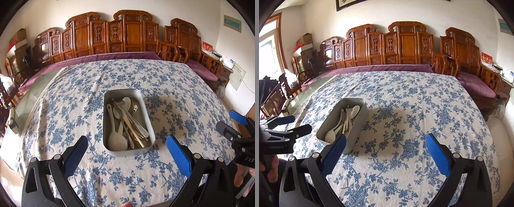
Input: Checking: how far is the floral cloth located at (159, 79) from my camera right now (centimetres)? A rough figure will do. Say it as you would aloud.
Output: Forty-eight centimetres.
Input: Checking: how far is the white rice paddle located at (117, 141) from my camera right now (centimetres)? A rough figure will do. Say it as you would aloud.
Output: Twenty-four centimetres.
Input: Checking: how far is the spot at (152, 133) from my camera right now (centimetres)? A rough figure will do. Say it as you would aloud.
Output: Twenty-three centimetres.
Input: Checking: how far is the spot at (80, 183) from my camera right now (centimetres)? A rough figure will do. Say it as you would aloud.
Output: Eighteen centimetres.
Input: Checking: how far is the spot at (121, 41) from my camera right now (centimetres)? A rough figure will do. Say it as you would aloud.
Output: One hundred eight centimetres.
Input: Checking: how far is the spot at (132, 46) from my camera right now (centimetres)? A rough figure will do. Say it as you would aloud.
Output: One hundred twelve centimetres.
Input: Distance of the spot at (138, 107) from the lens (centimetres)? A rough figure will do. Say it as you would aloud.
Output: Thirty-five centimetres.
